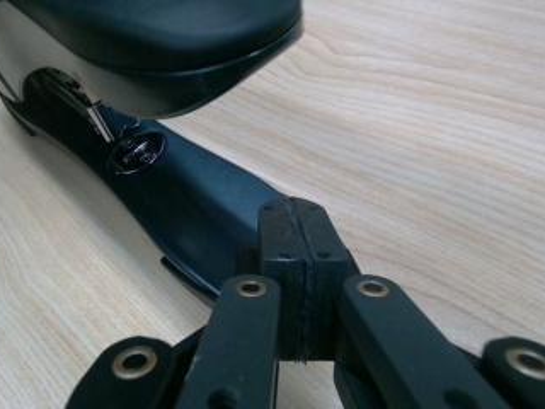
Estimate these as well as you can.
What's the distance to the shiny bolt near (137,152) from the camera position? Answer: 165 mm.
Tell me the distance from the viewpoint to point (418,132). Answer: 173 mm.
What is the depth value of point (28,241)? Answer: 163 mm.
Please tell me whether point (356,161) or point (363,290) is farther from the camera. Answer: Point (356,161).
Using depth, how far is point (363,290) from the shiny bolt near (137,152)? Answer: 131 mm.
